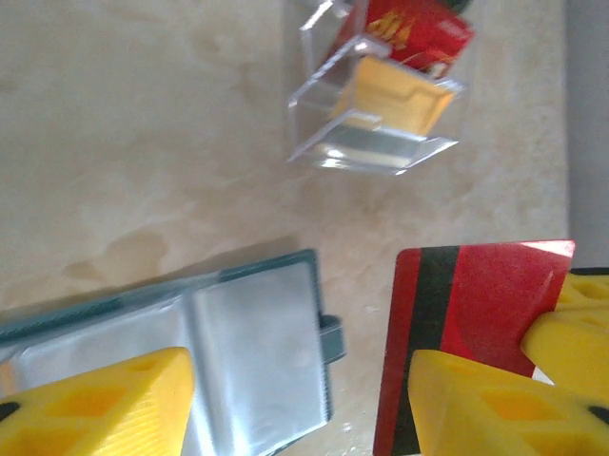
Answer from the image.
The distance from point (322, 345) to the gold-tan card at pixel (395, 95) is 14.3 centimetres.
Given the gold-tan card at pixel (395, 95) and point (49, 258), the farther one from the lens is the gold-tan card at pixel (395, 95).
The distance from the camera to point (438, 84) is 21.5 centimetres.
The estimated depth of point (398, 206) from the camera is 27.3 centimetres.
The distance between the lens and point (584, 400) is 6.6 centimetres.
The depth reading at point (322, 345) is 20.4 centimetres.
